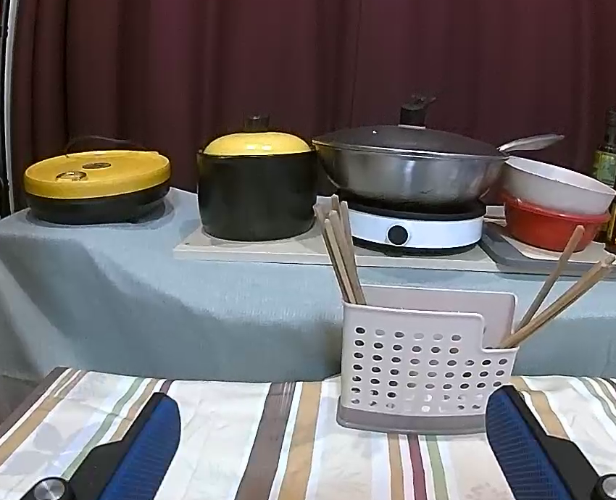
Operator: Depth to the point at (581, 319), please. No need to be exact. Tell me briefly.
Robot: The point at (581, 319) sits about 557 mm away.
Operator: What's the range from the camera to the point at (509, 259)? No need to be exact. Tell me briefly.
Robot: The camera is 641 mm from the point at (509, 259).
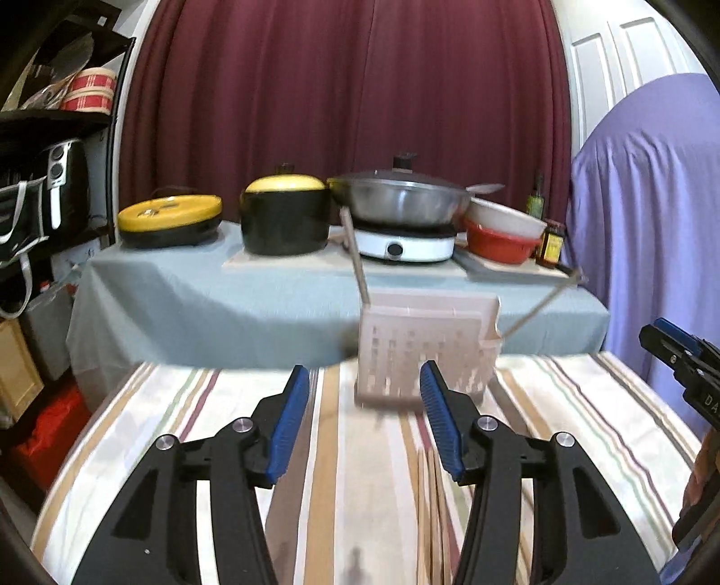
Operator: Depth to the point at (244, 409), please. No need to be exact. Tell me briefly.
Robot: The point at (244, 409) sits about 319 mm away.
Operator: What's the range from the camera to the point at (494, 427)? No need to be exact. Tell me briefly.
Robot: The camera is 72 mm from the point at (494, 427).
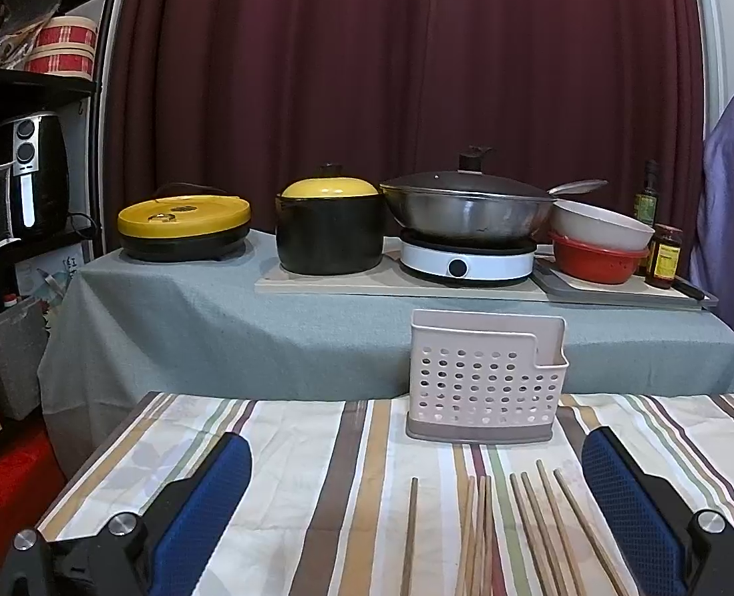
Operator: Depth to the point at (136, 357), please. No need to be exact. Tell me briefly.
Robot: The point at (136, 357) sits about 682 mm away.
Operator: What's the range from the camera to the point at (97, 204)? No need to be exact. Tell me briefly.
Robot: The camera is 936 mm from the point at (97, 204).
